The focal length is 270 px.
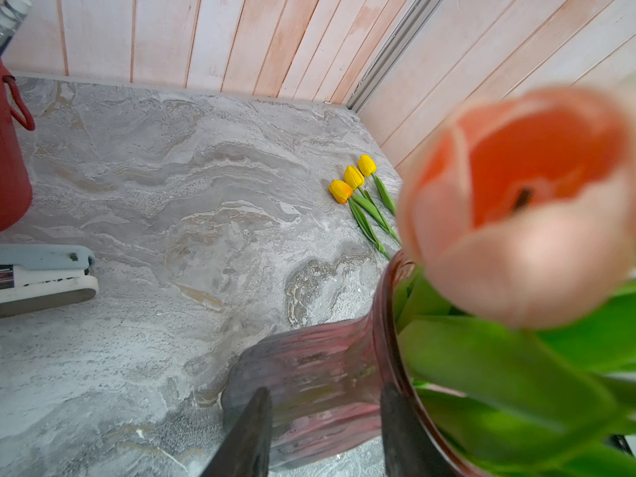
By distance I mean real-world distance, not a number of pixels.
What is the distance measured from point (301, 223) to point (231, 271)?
13.6 centimetres

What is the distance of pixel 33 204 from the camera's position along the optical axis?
24.3cm

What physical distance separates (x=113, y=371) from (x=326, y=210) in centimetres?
33.3

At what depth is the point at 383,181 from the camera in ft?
2.06

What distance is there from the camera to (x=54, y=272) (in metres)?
0.20

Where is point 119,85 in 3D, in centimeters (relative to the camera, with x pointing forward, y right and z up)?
(36.0, -25.7, 18.6)

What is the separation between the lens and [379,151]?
2.273 feet

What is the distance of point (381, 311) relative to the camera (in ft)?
0.36

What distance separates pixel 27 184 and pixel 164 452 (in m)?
0.23

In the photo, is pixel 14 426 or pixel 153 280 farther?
pixel 153 280

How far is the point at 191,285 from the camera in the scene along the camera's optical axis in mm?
281

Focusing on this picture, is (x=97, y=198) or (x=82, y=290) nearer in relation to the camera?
(x=82, y=290)

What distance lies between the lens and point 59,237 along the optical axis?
0.24m

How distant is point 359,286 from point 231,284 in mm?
196

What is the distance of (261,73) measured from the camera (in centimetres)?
49.2

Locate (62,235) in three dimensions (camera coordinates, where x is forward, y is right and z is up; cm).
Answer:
(24.3, -22.5, 0.3)

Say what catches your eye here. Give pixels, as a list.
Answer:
- pink tulip (531,206)

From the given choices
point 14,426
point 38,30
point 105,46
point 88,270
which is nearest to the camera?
point 14,426
